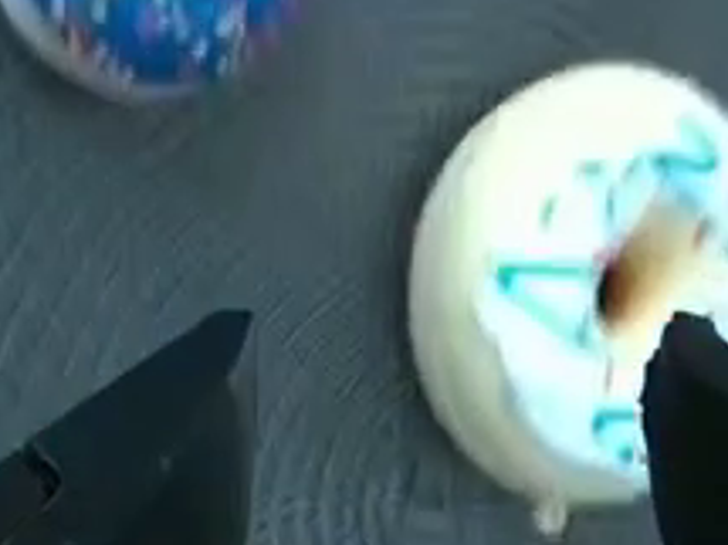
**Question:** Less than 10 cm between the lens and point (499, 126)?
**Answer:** no

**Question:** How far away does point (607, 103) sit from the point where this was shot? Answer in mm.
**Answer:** 199 mm

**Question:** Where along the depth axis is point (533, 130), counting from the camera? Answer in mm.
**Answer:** 190 mm

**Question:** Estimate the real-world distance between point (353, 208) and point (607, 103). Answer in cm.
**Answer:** 5.0 cm

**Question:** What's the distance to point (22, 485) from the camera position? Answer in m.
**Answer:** 0.070 m

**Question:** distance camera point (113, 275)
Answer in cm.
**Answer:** 17.7 cm

